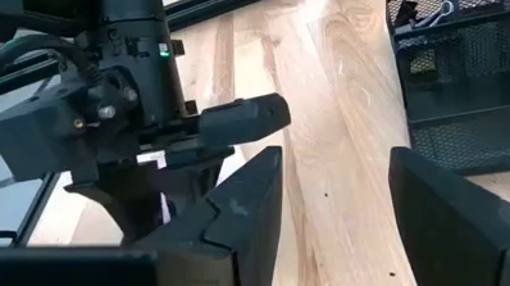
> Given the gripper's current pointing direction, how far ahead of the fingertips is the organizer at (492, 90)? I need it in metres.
Something like 0.19 m.
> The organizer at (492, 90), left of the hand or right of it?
Pretty sure it's right.
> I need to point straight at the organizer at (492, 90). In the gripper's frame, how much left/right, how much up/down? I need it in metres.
Shift 0.14 m right and 0.05 m down.
